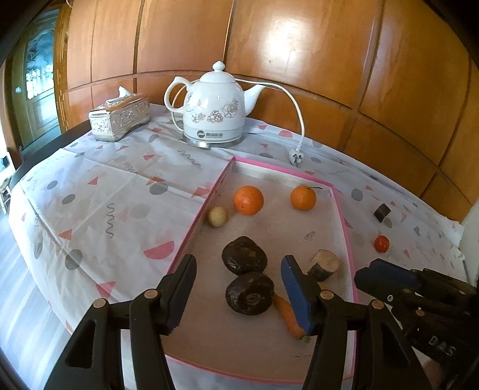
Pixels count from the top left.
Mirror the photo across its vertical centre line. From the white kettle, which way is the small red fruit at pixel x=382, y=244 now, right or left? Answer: left
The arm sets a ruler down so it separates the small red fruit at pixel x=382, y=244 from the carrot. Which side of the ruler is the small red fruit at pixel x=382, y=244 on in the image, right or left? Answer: right
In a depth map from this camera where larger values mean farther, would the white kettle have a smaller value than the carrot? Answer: no
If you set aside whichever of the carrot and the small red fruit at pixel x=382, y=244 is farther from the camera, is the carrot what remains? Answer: yes
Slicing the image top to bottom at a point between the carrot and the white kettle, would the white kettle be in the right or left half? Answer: left
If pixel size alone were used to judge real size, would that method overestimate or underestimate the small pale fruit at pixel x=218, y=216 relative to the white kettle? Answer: overestimate
